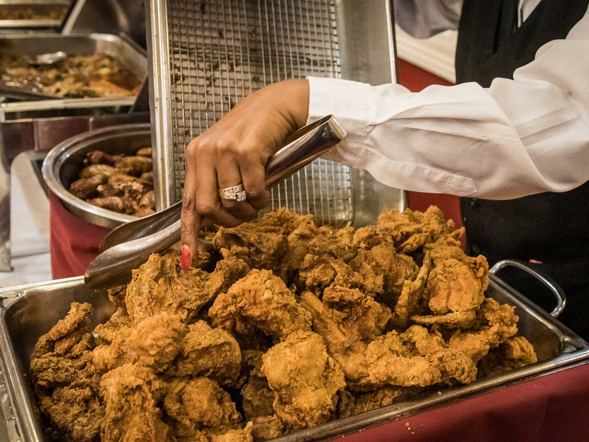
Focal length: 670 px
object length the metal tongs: 10.3in
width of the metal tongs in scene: 1.8in
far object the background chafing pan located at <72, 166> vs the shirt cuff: the background chafing pan
